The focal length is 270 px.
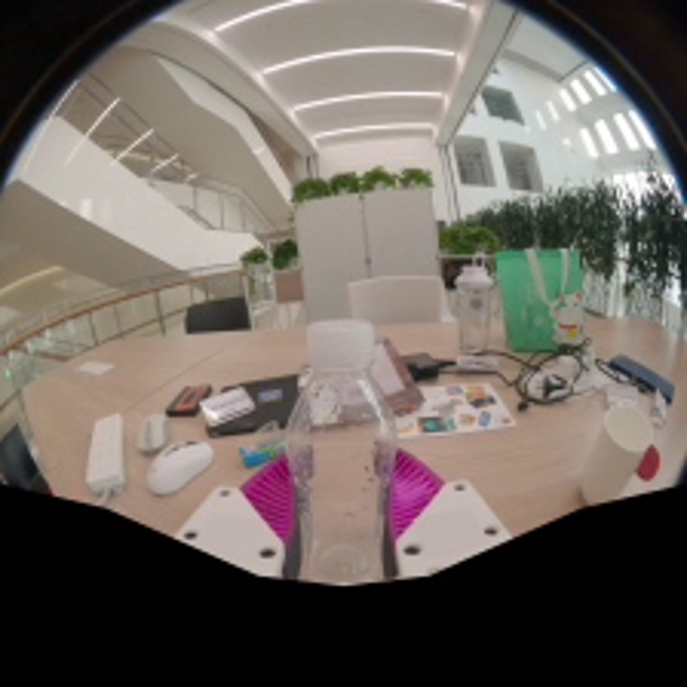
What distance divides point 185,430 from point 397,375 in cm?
40.4

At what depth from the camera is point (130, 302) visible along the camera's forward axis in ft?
8.490

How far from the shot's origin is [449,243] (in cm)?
272.7

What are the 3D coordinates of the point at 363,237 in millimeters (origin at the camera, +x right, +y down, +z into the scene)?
(199, -1141, 2779)

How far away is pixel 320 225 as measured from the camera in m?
2.794

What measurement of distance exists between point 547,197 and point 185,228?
5.184 meters

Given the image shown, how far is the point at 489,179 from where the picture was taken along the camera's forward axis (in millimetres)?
5492

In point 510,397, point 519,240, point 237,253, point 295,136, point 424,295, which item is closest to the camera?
point 510,397

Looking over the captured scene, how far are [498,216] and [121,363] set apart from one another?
5.215 metres

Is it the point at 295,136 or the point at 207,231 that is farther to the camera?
the point at 295,136

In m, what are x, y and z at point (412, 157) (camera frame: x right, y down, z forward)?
(2.086, -5.706, 6.662)

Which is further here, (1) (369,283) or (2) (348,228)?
(2) (348,228)

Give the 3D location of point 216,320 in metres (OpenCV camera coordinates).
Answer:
(-0.776, -0.129, 1.480)

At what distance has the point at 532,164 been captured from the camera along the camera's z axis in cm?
403.5

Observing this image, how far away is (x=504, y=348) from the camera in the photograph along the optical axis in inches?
24.49

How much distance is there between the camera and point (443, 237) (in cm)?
272.1

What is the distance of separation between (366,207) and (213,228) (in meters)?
3.240

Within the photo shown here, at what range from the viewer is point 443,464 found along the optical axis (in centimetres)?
29.2

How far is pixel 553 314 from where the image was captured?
507 millimetres

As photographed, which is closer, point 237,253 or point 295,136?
point 237,253

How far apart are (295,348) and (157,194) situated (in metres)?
3.543

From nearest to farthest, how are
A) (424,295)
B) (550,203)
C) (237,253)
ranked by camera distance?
(424,295) → (550,203) → (237,253)

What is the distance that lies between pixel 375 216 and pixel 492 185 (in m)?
5.428
